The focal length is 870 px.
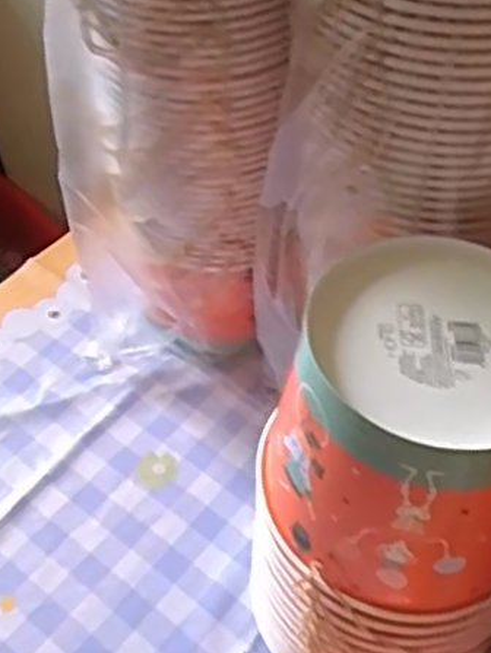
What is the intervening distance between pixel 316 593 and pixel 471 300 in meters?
0.178

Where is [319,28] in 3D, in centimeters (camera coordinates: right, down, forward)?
(4.0, -15.9, 45.1)

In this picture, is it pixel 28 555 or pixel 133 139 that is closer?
pixel 133 139

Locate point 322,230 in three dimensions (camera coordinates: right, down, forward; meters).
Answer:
(0.048, -0.061, 0.544)

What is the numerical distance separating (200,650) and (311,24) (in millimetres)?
423

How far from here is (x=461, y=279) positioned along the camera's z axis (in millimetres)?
455

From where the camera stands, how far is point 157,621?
0.631 metres

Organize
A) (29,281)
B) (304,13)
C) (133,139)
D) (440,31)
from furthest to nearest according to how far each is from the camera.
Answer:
(29,281) > (133,139) > (304,13) > (440,31)

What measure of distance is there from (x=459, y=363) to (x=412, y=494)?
2.64 inches

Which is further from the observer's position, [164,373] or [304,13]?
[164,373]

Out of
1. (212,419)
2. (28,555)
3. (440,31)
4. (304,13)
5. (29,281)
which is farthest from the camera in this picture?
(29,281)

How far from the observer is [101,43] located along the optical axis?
539mm

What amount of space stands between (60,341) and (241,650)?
321 mm

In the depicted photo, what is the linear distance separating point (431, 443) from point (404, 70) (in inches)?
7.22

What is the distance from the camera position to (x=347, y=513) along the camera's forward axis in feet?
1.421

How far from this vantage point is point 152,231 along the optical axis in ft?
2.154

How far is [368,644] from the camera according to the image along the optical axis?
1.648 feet

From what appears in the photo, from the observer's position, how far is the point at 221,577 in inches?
25.80

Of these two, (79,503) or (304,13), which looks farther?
(79,503)

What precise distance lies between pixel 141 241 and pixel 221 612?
27.9 cm

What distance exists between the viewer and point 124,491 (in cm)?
69.8

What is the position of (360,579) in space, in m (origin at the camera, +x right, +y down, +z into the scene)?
(0.059, 0.129, 0.458)

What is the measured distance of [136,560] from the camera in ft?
2.169
